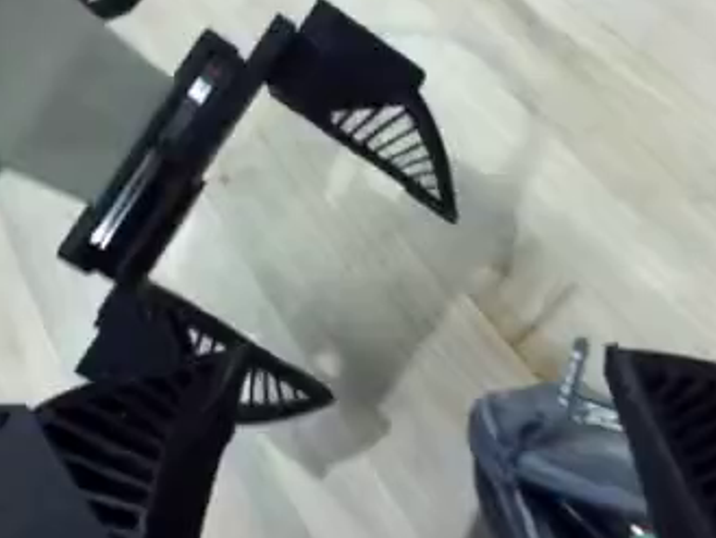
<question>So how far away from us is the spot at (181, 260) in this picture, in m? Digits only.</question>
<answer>0.511</answer>
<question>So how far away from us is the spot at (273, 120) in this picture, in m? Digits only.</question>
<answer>0.524</answer>
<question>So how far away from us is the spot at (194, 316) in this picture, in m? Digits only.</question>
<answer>0.332</answer>
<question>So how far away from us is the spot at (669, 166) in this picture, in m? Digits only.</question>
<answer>0.397</answer>
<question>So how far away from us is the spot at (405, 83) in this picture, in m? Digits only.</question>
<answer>0.325</answer>
